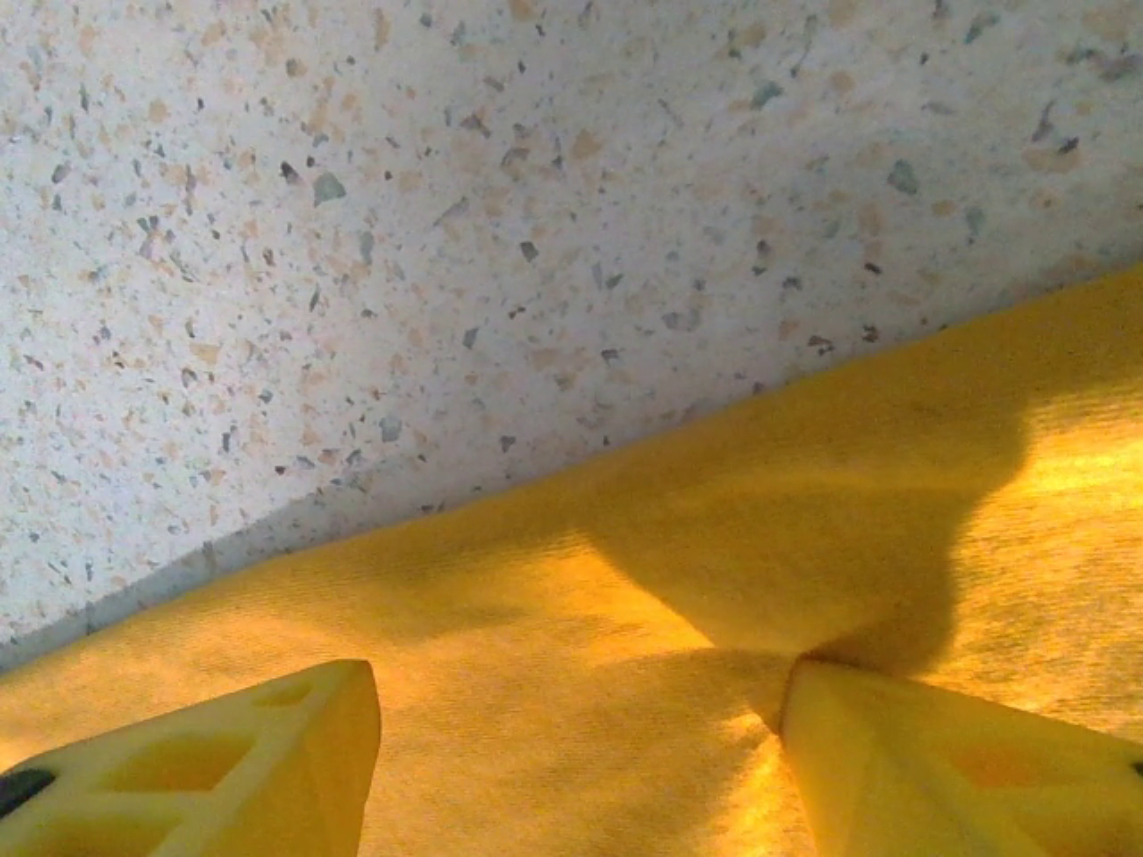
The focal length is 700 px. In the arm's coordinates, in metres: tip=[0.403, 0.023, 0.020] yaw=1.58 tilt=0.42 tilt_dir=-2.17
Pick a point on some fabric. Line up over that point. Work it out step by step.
Fabric: pixel (581, 638)
Going straight down, the gripper lands at: (602, 665)
Offset right in the picture ≈ -0.003 m
Offset up in the picture ≈ 0.004 m
Picture right, in the arm's axes = (cos(yaw), sin(yaw)) = (cos(1.58), sin(1.58)) = (-0.009, 1.000)
Picture up, in the arm's axes = (-sin(yaw), cos(yaw)) = (-1.000, -0.009)
Move = offset right · picture right + offset up · picture up = -0.003 · (-0.009, 1.000) + 0.004 · (-1.000, -0.009) = (-0.004, -0.003) m
Target = tip + move = (0.403, 0.023) + (-0.004, -0.003) = (0.399, 0.020) m
Length of the move = √((-0.004)² + (-0.003)²) = 0.005 m
Lined up already (within 0.02 m)? 0.005 < 0.02, so yes
